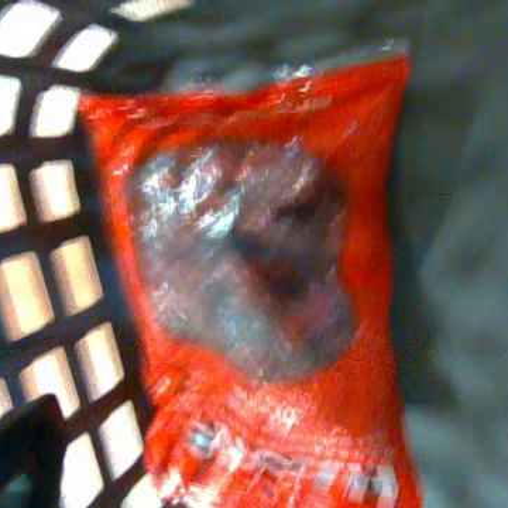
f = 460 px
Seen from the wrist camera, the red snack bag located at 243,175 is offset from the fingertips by 1.4 cm to the left.
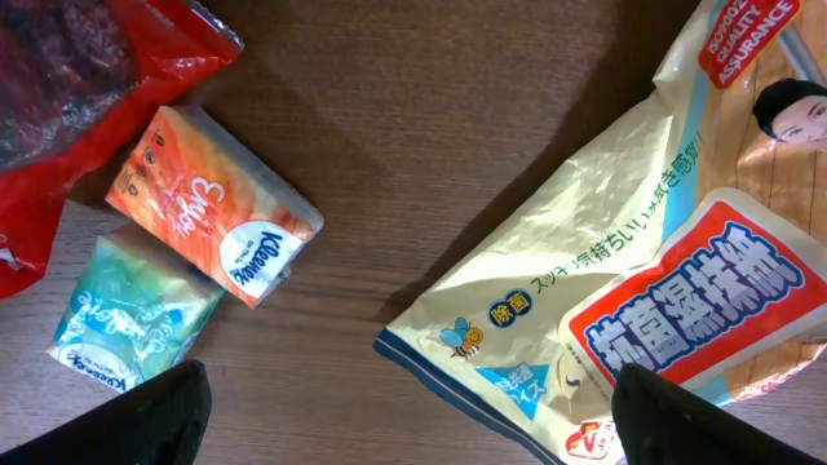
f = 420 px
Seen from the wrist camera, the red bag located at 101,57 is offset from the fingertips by 11.0 cm to the left.
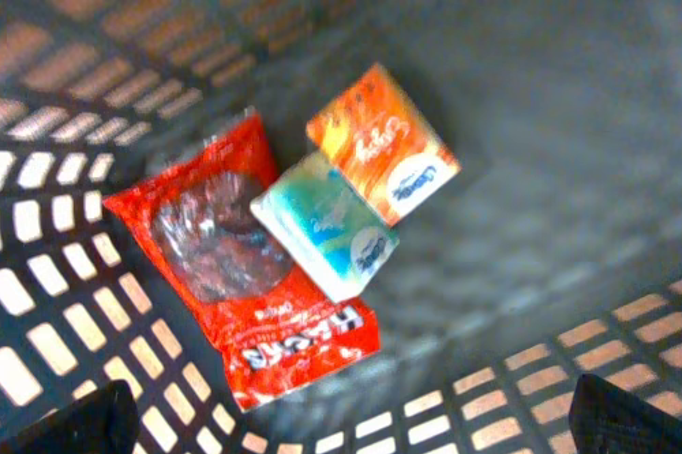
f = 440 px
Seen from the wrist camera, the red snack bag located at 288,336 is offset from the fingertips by 4.1 cm to the left.
